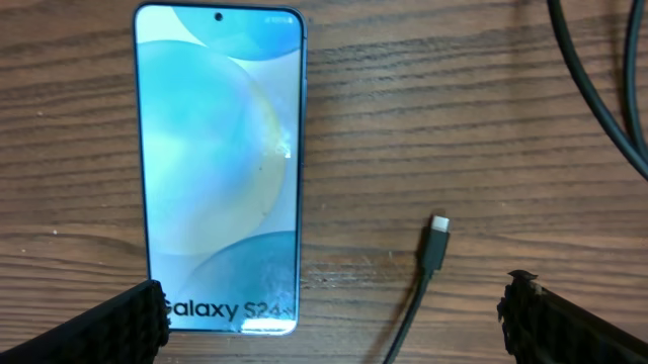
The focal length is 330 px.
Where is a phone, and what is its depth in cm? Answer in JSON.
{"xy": [221, 52], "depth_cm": 14.2}
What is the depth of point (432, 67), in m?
0.155
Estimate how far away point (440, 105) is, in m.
0.159
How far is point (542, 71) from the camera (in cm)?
15.7
